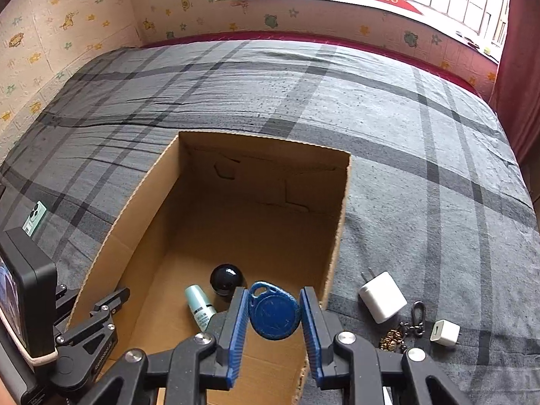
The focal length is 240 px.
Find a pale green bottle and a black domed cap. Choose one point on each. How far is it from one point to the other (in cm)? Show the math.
Pale green bottle: pixel (199, 304), depth: about 24.1 cm
Black domed cap: pixel (226, 278), depth: about 24.3 cm
Gap in the image plane: about 4.4 cm
Depth gap = 24.3 - 24.1 = 0.2 cm
Straight-line distance = sqrt(gap in the image plane^2 + depth gap^2) = sqrt(4.4^2 + 0.2^2) = 4.4 cm
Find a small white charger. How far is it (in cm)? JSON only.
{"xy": [445, 332], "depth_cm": 21.2}
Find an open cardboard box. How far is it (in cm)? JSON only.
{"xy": [264, 148], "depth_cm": 25.3}
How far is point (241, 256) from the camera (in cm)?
29.7
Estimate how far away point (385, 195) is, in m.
0.34
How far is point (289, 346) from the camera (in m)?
0.24
